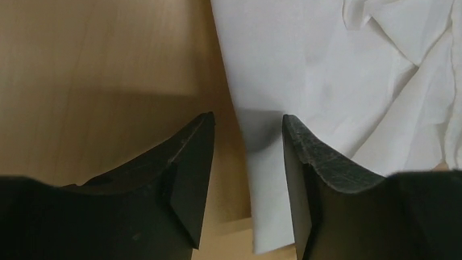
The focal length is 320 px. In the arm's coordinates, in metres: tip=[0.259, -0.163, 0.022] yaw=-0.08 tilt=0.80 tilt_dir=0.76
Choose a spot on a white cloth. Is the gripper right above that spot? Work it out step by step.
White cloth: pixel (364, 20)
Going straight down, the gripper lands at: (247, 120)
Error right in the picture ~ 0.067 m
Error up in the picture ~ 0.042 m
Picture right, in the arm's axes = (cos(yaw), sin(yaw)) = (cos(-0.08), sin(-0.08)) = (0.997, -0.080)
Picture up, in the arm's axes = (-sin(yaw), cos(yaw)) = (0.080, 0.997)
Move = error right * picture right + error up * picture up = 0.067 * (0.997, -0.080) + 0.042 * (0.080, 0.997) = (0.070, 0.037) m
Target = tip + move = (0.259, -0.163) + (0.070, 0.037) = (0.329, -0.126) m
Distance to move = sqrt(0.070**2 + 0.037**2) = 0.079 m
Lined up (within 0.02 m)? 0.079 >= 0.02, so no
